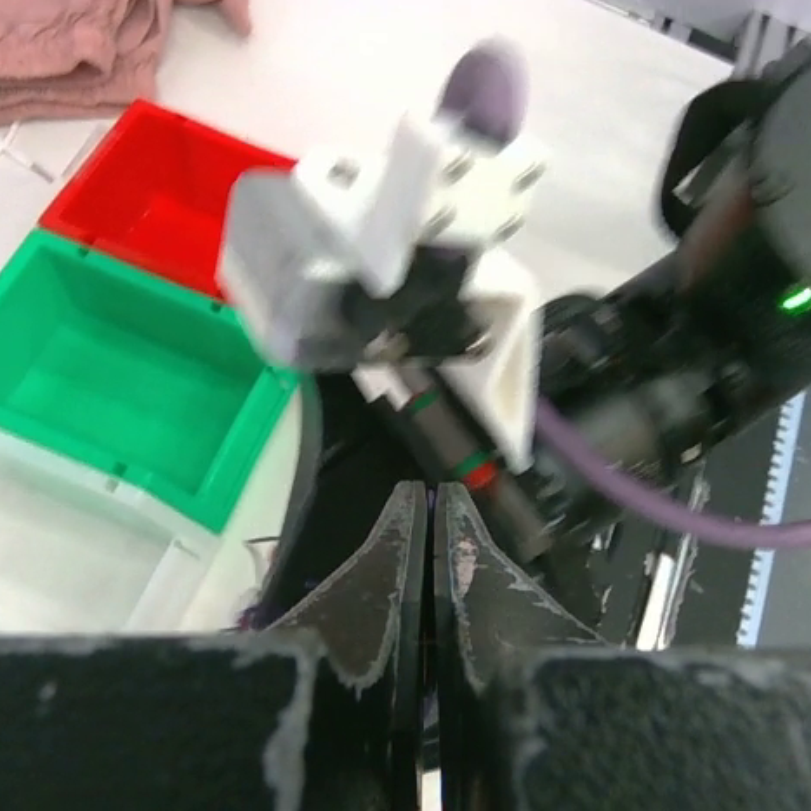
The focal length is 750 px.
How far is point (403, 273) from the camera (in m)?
0.127
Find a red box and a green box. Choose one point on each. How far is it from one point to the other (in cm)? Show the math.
Red box: at (139, 204), depth ≈ 54.5 cm
Green box: at (105, 363), depth ≈ 50.8 cm
Difference across the image ≈ 11.8 cm
Depth difference = 54.5 − 50.8 = 3.7 cm
Distance = √(difference across the image² + depth difference²) = √(11.8² + 3.7²) = 12.4 cm
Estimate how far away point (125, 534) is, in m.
0.469
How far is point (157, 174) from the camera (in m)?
0.545
